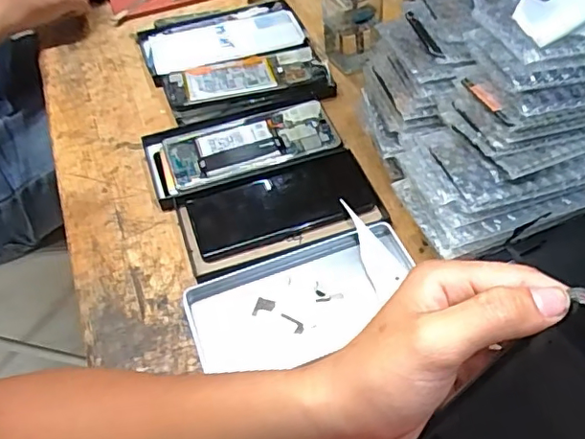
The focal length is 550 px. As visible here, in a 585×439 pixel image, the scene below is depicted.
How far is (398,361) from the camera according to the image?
225 millimetres

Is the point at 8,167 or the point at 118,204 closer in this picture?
the point at 118,204

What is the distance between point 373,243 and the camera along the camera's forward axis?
1.545 feet

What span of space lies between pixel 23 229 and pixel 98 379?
523 millimetres

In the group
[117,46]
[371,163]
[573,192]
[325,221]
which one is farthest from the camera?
[117,46]

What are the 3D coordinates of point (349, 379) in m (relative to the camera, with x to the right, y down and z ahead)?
(0.026, 0.072, 0.241)

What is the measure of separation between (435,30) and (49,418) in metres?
0.383

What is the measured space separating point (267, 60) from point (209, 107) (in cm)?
9.3

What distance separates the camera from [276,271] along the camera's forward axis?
0.456 meters

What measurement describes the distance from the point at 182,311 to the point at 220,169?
0.476 feet

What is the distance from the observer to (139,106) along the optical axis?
62.2 centimetres

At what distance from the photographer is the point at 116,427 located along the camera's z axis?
11.80 inches

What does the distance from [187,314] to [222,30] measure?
37.9 cm

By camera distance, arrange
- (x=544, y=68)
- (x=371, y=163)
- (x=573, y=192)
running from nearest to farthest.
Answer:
(x=544, y=68) < (x=573, y=192) < (x=371, y=163)

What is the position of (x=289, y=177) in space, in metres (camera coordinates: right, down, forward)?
(-0.001, -0.038, 0.516)

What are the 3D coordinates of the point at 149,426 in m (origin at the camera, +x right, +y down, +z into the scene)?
(-0.075, 0.111, 0.294)

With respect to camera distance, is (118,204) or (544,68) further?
(118,204)

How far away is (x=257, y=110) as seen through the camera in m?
0.571

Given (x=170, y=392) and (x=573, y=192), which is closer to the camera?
(x=170, y=392)

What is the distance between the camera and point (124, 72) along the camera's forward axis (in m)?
0.669

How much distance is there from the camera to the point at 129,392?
0.312m

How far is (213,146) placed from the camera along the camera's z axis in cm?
53.9

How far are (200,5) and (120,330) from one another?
48.7 cm
